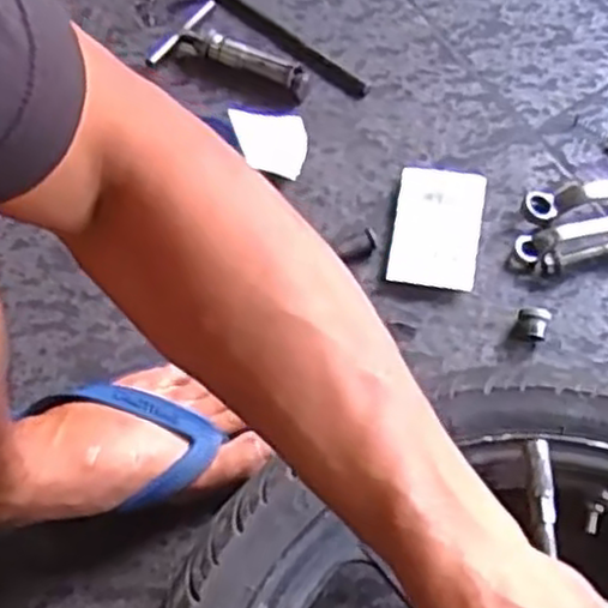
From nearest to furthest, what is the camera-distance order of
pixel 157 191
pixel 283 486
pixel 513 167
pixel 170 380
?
1. pixel 157 191
2. pixel 283 486
3. pixel 170 380
4. pixel 513 167

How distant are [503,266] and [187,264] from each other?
15.44 inches

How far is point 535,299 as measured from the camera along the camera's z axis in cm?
65.8

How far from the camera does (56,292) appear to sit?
2.312 ft

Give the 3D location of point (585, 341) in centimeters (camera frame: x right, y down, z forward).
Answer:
(21.9, 2.9, 64.3)

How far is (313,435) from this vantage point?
0.351 meters

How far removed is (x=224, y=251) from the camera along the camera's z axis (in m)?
0.336

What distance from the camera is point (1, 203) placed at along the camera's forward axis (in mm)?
330

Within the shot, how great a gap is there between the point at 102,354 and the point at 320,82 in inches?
11.66

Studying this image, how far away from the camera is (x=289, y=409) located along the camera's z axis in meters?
0.350

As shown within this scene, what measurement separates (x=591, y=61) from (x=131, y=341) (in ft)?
1.523

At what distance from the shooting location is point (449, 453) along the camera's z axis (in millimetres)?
368

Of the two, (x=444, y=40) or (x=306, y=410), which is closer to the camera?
(x=306, y=410)

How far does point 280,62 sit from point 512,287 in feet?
0.926

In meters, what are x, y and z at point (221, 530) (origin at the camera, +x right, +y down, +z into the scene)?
(-0.049, 0.140, 0.531)

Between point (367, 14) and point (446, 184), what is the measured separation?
0.680 ft

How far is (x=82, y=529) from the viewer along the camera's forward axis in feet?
2.024

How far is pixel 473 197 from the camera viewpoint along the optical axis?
687 millimetres

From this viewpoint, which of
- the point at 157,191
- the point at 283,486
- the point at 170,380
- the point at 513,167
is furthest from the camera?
the point at 513,167

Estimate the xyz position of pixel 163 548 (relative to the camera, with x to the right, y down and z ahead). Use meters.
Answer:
(-0.096, 0.172, 0.610)

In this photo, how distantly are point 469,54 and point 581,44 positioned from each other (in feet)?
0.332

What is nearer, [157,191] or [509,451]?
[157,191]
